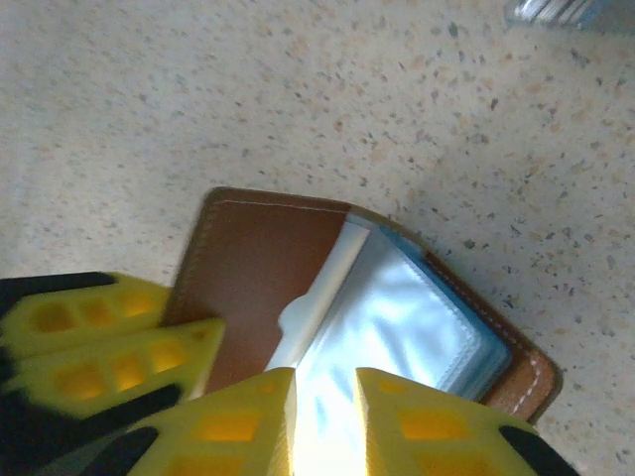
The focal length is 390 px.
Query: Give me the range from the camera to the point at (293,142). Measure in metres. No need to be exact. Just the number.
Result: 0.17
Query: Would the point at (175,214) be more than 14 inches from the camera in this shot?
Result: no
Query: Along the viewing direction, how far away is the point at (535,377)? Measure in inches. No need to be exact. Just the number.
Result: 4
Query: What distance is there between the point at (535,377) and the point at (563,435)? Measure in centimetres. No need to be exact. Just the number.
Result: 6
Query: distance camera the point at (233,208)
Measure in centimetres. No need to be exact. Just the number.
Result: 11
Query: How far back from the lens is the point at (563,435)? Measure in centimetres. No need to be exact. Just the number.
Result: 13
